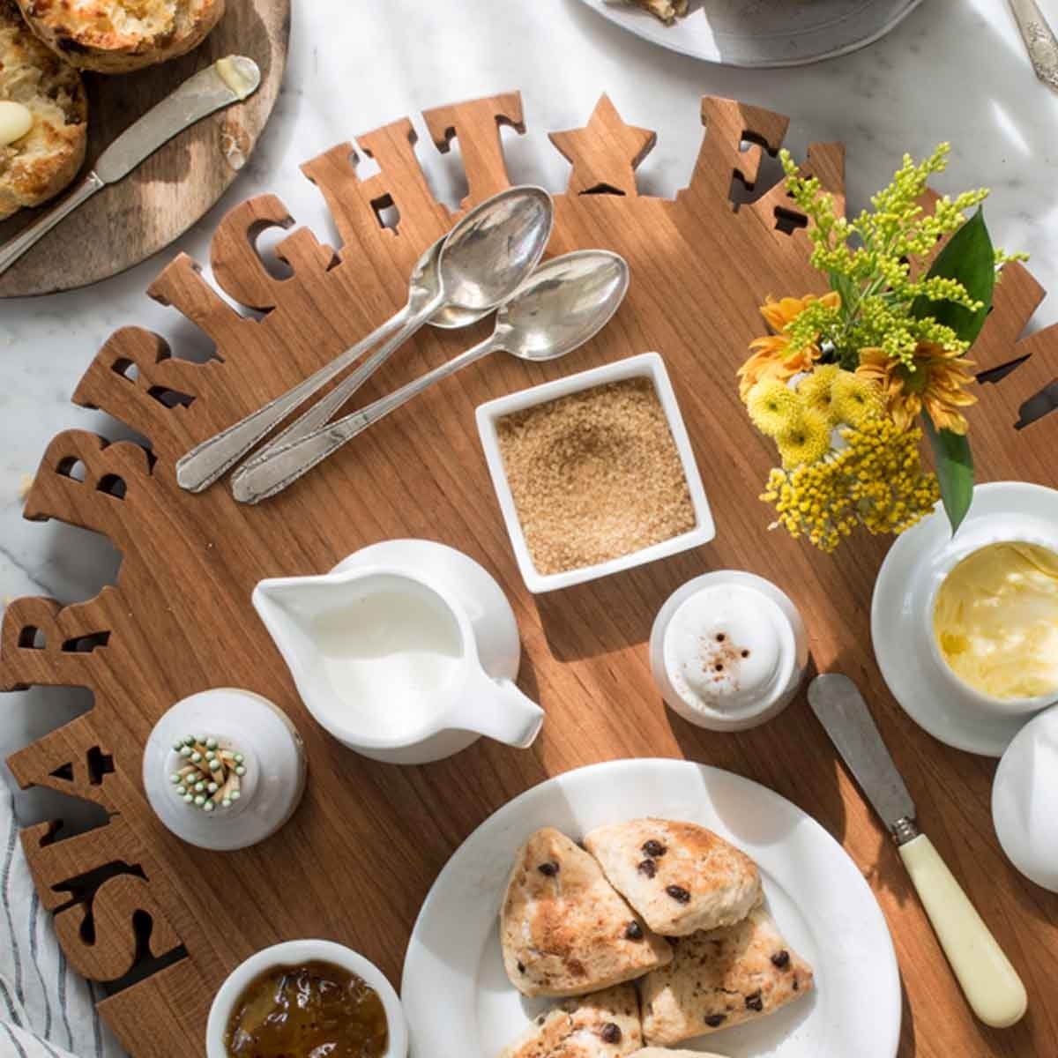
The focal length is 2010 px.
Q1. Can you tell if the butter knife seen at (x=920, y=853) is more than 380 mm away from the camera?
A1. yes

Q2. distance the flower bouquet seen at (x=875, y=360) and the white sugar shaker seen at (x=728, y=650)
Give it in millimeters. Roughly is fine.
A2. 122 mm

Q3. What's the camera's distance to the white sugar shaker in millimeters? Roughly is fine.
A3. 734 mm

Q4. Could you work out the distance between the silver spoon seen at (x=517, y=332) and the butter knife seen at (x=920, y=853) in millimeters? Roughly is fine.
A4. 251 mm

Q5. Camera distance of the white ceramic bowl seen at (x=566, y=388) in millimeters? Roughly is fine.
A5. 765 mm

